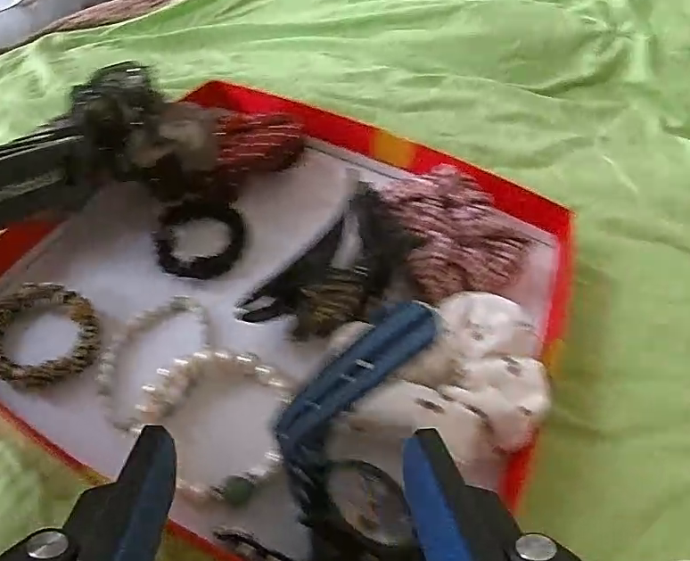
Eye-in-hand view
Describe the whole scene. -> A shallow box with red sides and a pale inside sits on rumpled green fabric, holding hair ties, beaded bracelets and other small accessories. Two gripper fingers reach in from the bottom edge, and a dark mechanical arm enters from the left.
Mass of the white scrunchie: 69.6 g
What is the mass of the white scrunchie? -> 69.6 g
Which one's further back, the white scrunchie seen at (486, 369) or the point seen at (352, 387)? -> The white scrunchie.
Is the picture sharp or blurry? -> Blurry
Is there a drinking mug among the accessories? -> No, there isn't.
